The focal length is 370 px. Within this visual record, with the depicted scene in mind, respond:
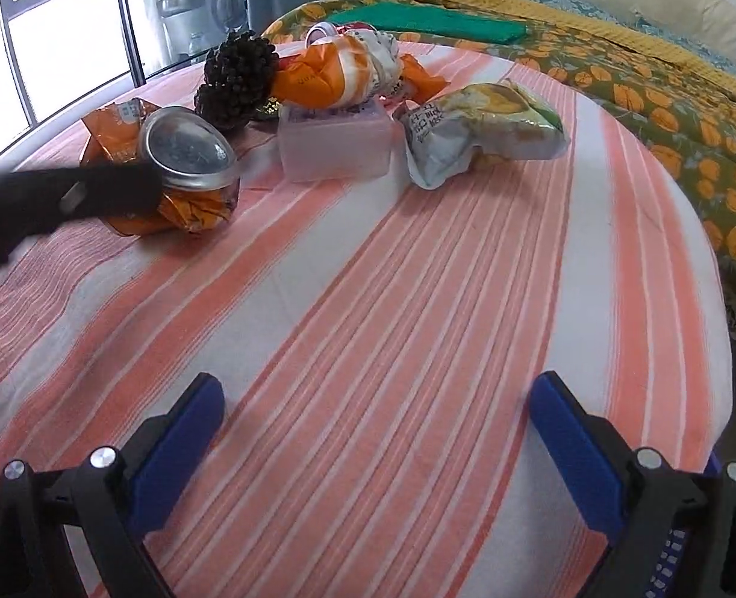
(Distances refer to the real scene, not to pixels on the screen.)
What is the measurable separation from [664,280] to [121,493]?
0.715 ft

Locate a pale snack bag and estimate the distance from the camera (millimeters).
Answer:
[483,130], 163 millimeters

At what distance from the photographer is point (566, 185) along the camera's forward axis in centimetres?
19.0

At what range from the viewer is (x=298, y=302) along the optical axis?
13.7 centimetres

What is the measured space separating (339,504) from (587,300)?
0.394 feet

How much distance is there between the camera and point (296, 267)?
14.9cm

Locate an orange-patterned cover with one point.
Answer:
[706, 103]

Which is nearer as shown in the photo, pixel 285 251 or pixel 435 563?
pixel 435 563

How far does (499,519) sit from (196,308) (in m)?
0.13

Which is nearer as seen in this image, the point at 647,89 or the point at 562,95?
the point at 562,95

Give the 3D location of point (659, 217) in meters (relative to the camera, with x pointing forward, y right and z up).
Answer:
(0.171, 0.178, 0.047)

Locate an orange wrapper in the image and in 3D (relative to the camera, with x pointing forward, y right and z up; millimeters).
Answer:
(326, 73), at (153, -20, 107)

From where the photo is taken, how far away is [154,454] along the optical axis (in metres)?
0.07

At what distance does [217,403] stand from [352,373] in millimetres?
44

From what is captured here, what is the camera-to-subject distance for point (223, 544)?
0.264 ft

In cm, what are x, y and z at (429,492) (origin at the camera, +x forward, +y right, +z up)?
(9.2, 1.7, -5.4)

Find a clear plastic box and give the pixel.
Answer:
(335, 146)

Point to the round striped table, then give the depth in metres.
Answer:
(374, 302), 0.137 metres

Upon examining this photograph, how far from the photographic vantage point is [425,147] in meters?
0.17

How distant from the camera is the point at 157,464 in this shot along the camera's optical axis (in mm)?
69

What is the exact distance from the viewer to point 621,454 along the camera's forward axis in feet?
0.21
